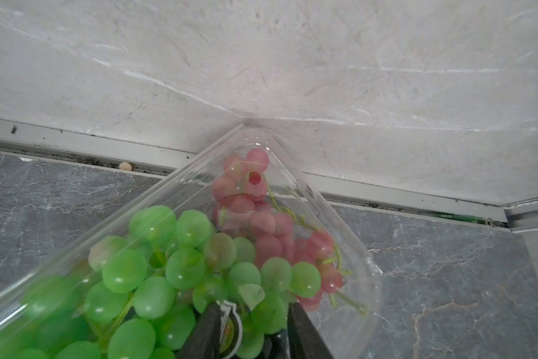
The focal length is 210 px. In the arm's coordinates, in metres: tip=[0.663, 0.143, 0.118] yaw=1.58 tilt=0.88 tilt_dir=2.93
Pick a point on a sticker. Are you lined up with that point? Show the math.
Sticker: pixel (232, 329)
Going straight down, the gripper lands at: (230, 298)
Gap right in the picture ≈ -0.014 m
Gap up in the picture ≈ -0.004 m
Picture right, in the arm's axes = (cos(yaw), sin(yaw)) = (cos(1.58), sin(1.58)) = (-0.009, 1.000)
Picture up, in the arm's axes = (-sin(yaw), cos(yaw)) = (-1.000, -0.009)
Move = gap right × picture right + gap up × picture up = -0.014 × (-0.009, 1.000) + (-0.004) × (-1.000, -0.009) = (0.004, -0.014) m
New position = tip + move = (0.663, 0.143) + (0.004, -0.014) = (0.667, 0.129) m
Length of the move = √(0.004² + (-0.014)²) = 0.015 m
Lined up (within 0.02 m)? 0.015 < 0.02, so yes
